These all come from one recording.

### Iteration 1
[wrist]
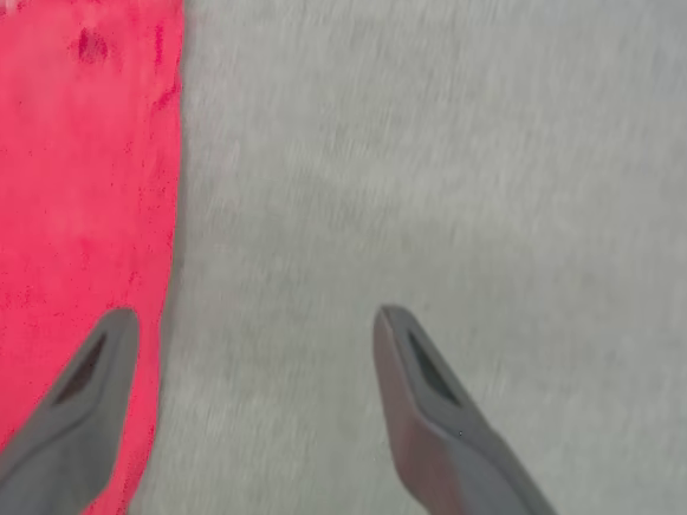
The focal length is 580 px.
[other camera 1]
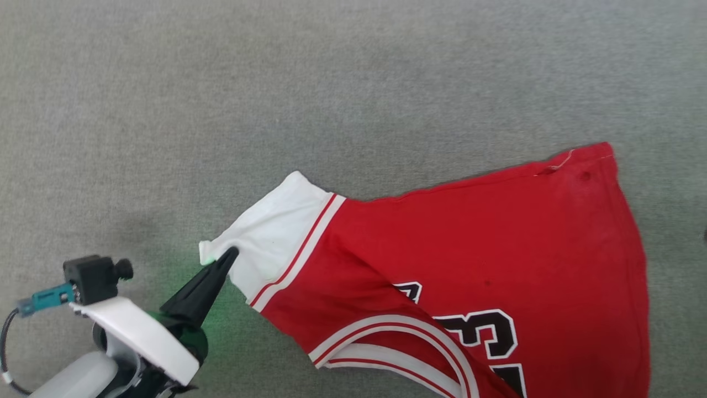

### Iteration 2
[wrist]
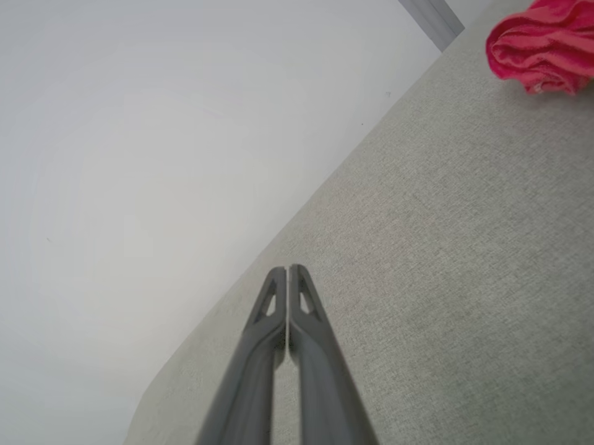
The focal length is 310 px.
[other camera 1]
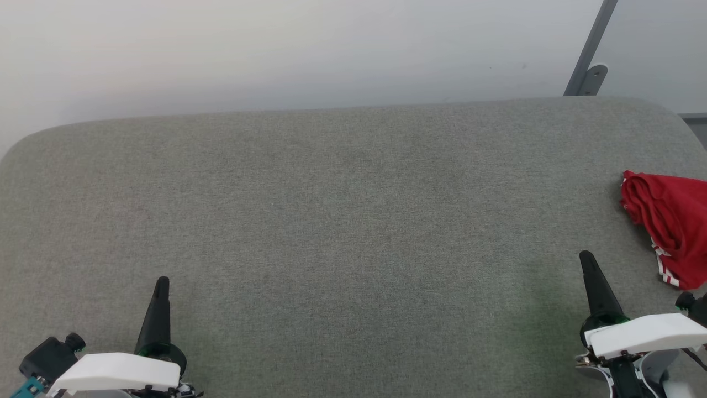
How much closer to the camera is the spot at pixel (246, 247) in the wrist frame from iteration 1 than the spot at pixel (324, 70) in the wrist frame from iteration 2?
265 millimetres.

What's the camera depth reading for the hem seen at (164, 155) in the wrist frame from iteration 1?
Approx. 204 millimetres.

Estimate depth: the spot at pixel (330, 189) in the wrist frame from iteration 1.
Approx. 214 millimetres.

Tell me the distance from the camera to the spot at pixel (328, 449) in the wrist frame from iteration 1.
Approx. 210 millimetres.

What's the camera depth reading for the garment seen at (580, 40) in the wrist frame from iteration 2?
Approx. 163 millimetres.

